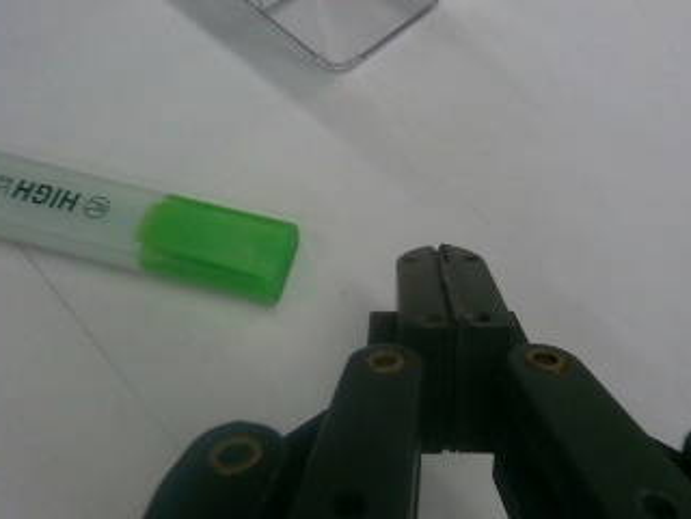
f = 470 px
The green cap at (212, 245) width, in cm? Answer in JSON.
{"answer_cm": 2.2}
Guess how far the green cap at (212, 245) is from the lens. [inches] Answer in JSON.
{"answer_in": 5.1}
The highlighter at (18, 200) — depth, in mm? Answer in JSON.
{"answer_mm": 134}
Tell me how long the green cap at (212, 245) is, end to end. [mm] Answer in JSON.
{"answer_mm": 43}
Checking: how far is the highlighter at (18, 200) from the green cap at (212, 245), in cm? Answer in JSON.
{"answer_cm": 5.9}
